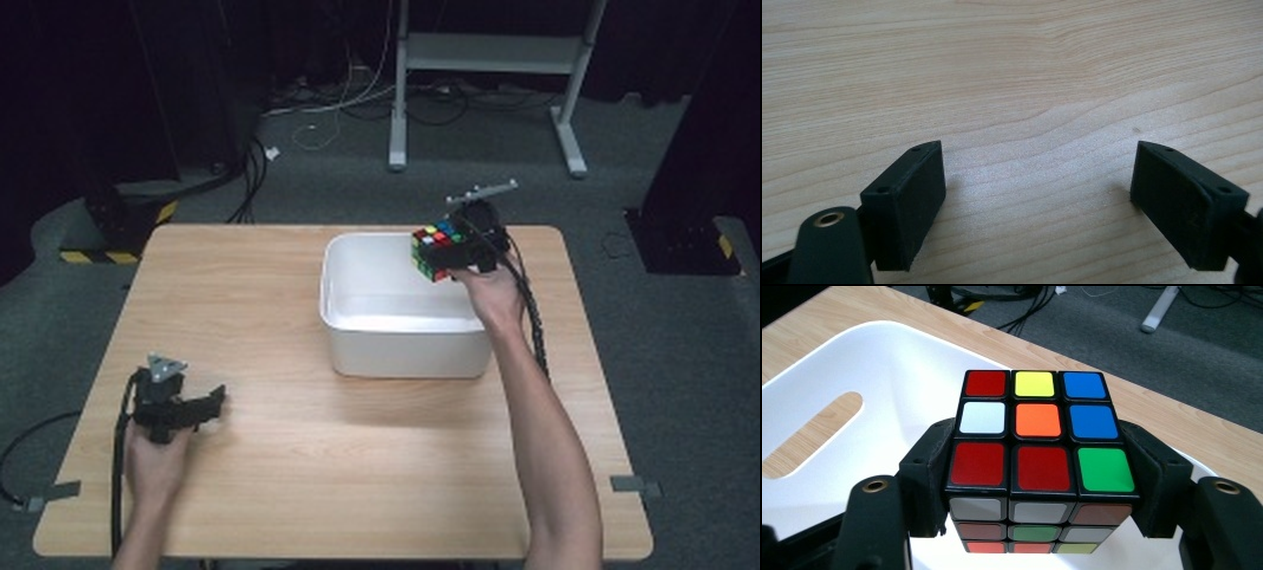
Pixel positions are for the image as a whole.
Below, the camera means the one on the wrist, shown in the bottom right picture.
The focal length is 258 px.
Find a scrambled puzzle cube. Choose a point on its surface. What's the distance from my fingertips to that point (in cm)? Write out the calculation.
Where the fingertips would meet: pixel (1032, 442), depth ≈ 11.2 cm
Scrambled puzzle cube: pixel (1040, 464), depth ≈ 7.9 cm
Forward = object depth - fingertip depth = 7.9 - 11.2 = -3.3 cm
Right of the fingertips ≈ 0.0 cm
Down from the fingertips ≈ 0.5 cm
Straight-line distance = √(forward² + right² + down²) = √((-3.3)² + 0.0² + 0.5²) = 3.3 cm
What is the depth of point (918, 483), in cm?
6.8
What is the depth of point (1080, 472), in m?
0.08
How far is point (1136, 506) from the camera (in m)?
0.08
